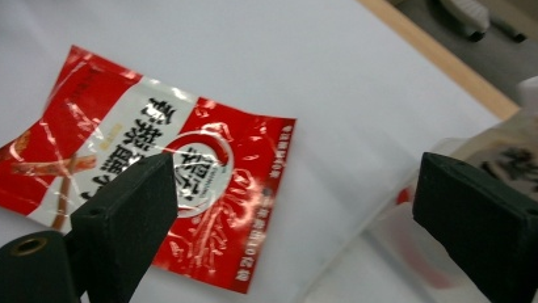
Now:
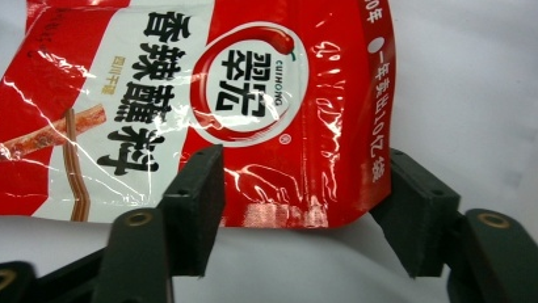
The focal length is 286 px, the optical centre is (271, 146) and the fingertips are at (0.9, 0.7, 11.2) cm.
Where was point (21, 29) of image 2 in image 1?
[56, 66]
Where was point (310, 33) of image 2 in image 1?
[239, 160]
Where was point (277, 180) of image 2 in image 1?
[182, 243]
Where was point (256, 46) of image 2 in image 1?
[207, 151]
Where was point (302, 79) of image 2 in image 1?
[222, 187]
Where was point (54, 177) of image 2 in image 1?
[49, 195]
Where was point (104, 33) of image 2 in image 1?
[115, 103]
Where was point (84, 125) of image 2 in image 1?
[80, 167]
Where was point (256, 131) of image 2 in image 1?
[183, 209]
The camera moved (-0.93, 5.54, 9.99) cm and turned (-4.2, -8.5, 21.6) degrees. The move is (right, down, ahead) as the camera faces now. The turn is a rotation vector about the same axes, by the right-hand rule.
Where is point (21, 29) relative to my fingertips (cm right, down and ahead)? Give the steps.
Same point in image 1: (56, 66)
Lens distortion: small
Corrected for the turn = (56, 66) rotated by (4.2, 8.5, -21.6) degrees = (97, 123)
Parallax in y = 123 - 29 = 94 px
Pixels from centre = 123 - 146 = -23 px
Depth = (focal length * move down - pixels from centre * move ahead) / parallax = (286 * 5.54 - (-23) * 9.99) / 94 = (1584.44 - (-229.77)) / 94 = 1814.21 / 94 = 19.3 cm
Right of the camera ~ -17.0 cm
Down from the camera ~ -8.0 cm
Offset = (right, down, depth) - fingertips = (-17.0, -8.0, 19.3) - (0.9, 0.7, 11.2) = (-17.9, -8.7, 8.1) cm
Between the fingers? no
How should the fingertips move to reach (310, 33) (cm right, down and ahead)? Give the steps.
Same point in image 1: (239, 160)
Lens distortion: small
Corrected for the turn = (239, 160) rotated by (4.2, 8.5, -21.6) degrees = (284, 142)
Parallax in y = 142 - 33 = 109 px
Pixels from centre = 142 - 146 = -4 px
Depth = (focal length * move down - pixels from centre * move ahead) / parallax = (286 * 5.54 - (-4) * 9.99) / 109 = (1584.44 - (-39.96)) / 109 = 1624.4 / 109 = 14.9 cm
Right of the camera = (x - centre x) * depth / focal length = (310 - 271) * 14.9 / 286 = 2.0 cm
Down from the camera = (y - centre y) * depth / focal length = (33 - 146) * 14.9 / 286 = -5.9 cm
Offset = (right, down, depth) - fingertips = (2.0, -5.9, 14.9) - (0.9, 0.7, 11.2) = (1.1, -6.6, 3.7) cm
Between the fingers? no
